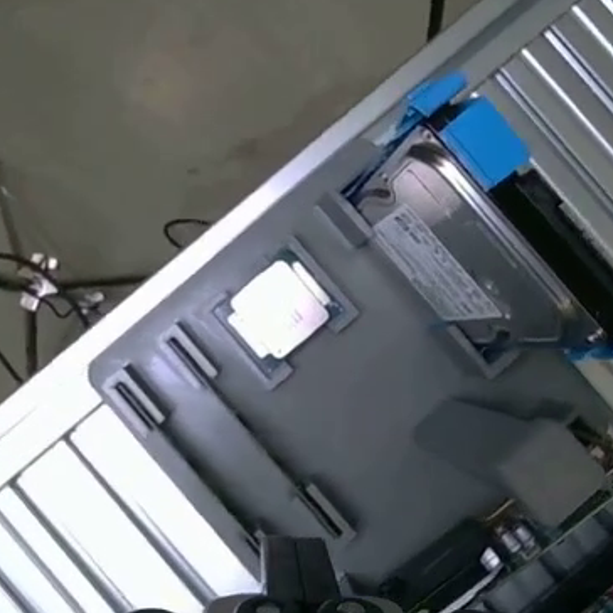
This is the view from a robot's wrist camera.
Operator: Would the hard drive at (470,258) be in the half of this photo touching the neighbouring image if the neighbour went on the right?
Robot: yes
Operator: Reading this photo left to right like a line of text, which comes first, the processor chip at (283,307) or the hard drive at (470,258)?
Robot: the processor chip
